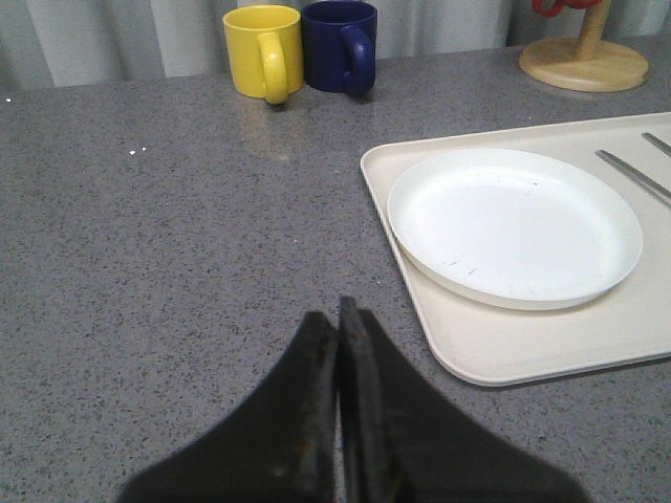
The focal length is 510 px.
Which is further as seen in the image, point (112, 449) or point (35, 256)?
point (35, 256)

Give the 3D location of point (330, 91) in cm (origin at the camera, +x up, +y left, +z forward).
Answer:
(16.4, 0.7, 61.9)

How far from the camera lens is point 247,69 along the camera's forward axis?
59.0cm

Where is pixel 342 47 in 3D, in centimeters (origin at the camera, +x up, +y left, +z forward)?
(20.2, -0.7, 57.7)

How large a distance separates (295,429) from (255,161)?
445 mm

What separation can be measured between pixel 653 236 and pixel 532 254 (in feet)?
0.33

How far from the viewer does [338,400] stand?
113mm

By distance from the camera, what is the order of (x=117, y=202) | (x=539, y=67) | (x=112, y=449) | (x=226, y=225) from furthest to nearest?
(x=539, y=67) → (x=117, y=202) → (x=226, y=225) → (x=112, y=449)

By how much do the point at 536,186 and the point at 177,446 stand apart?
34.6 cm

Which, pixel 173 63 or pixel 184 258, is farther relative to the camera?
pixel 173 63

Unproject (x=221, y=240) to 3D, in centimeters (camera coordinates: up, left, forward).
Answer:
(-1.0, 9.1, 41.0)

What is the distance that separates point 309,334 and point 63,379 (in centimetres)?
27.0

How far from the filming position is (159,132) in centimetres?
55.2

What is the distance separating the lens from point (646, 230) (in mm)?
406

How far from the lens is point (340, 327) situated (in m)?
0.12

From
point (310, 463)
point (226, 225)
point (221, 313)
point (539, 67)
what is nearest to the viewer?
point (310, 463)

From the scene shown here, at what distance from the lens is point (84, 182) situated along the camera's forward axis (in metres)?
0.48

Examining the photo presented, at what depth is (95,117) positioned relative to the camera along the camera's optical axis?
0.58 metres

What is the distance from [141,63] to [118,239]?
350 mm

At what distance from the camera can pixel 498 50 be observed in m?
0.71

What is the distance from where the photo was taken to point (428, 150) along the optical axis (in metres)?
0.50

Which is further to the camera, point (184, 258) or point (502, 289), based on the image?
point (184, 258)

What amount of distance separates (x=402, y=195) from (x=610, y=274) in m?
0.17
